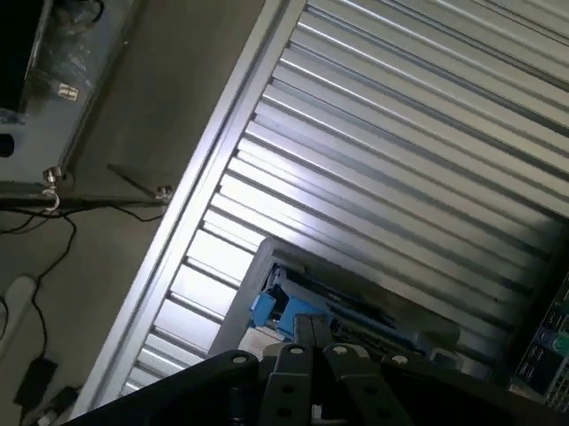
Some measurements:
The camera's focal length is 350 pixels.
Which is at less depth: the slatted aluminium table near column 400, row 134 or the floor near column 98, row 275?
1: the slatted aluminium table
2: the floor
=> 1
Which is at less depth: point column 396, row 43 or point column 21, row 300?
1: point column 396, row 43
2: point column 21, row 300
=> 1
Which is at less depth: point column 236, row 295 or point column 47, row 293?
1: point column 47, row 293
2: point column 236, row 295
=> 2
